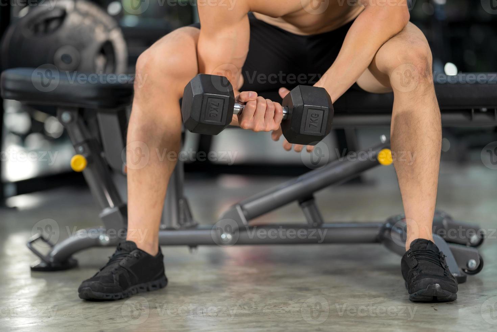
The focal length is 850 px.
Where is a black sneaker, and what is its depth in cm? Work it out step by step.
Location: (126, 274)
Edge pixels: (78, 291), (163, 261)
Size in pixels = √((163 − 78)² + (291 − 261)²) = 90 px
Actual size ≈ 18.0 cm
Depth = focal length × actual size / size in pixels = 850 × 18.0 / 90 = 170.0 cm
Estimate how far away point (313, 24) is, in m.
1.803
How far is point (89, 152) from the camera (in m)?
1.993
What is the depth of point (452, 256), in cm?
175.2
